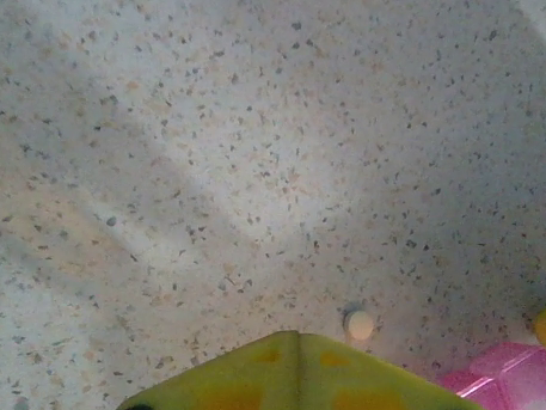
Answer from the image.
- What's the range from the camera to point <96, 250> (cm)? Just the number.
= 16.1
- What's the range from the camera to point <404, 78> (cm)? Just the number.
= 21.0
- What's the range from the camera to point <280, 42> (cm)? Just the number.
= 19.3
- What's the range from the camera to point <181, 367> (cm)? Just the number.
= 16.5
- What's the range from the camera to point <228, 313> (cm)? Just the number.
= 17.3
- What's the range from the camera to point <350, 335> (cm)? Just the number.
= 18.2
